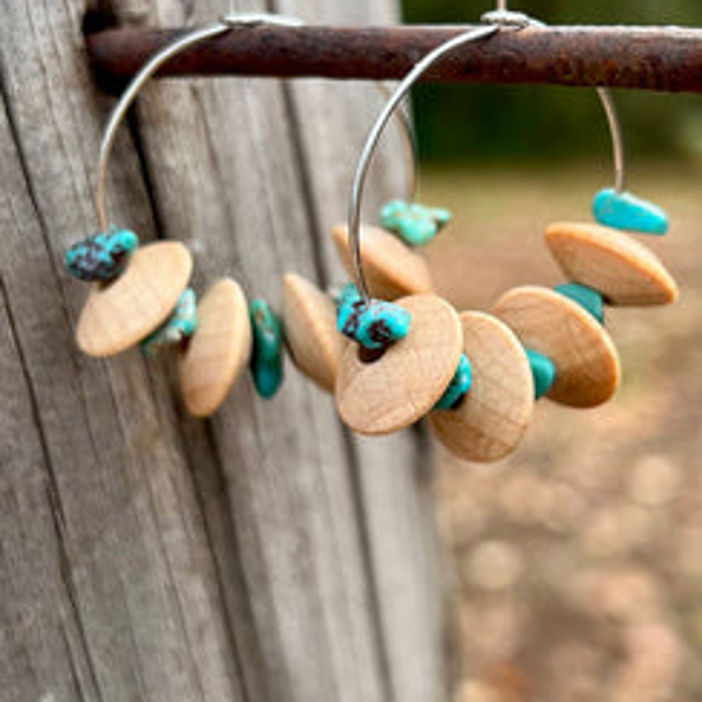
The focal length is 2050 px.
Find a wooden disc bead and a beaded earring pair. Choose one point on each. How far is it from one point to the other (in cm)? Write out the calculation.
Wooden disc bead: pixel (401, 369), depth ≈ 15.7 cm
Beaded earring pair: pixel (381, 300), depth ≈ 17.4 cm
Difference in the image plane ≈ 0.5 cm
Depth difference = 17.4 - 15.7 = 1.7 cm
Total distance = sqrt(difference in the image plane^2 + depth difference^2) = sqrt(0.5^2 + 1.7^2) = 1.8 cm
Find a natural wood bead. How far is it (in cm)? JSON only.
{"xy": [490, 395], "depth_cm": 16.2}
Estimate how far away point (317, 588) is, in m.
0.20
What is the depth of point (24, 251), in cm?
17.0
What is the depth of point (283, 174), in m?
0.20
